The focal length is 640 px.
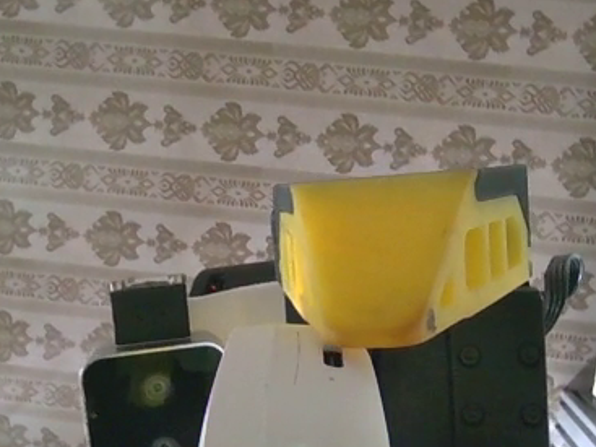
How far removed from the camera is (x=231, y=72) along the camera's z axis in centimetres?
74.3

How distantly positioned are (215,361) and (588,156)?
26.32 inches

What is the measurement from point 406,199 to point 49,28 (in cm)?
75.6

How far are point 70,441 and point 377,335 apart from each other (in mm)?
824

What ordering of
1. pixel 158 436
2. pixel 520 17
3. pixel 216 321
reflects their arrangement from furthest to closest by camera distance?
pixel 520 17
pixel 216 321
pixel 158 436

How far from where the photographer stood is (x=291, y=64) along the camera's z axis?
738 millimetres

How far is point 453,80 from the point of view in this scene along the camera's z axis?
73.0 cm

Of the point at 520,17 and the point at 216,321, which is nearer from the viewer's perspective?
the point at 216,321

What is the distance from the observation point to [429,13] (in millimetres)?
723

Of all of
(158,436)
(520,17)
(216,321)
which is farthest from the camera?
(520,17)

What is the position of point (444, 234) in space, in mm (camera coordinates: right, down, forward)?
(22, 2, 95)

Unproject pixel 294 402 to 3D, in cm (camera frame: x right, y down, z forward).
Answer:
(0.0, 2.6, 9.0)

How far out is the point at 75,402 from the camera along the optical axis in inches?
31.58

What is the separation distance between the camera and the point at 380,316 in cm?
9.4

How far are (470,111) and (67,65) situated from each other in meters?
0.473

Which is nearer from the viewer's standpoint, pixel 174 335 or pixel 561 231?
pixel 174 335

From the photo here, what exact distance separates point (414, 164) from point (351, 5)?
0.193 meters

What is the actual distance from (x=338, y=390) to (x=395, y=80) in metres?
0.676

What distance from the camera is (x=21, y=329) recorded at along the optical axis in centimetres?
79.5

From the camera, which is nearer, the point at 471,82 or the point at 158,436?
the point at 158,436

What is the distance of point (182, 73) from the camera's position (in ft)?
2.448

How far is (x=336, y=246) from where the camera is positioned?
3.73 inches

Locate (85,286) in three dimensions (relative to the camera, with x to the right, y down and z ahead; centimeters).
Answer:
(-26.6, 7.9, 78.3)
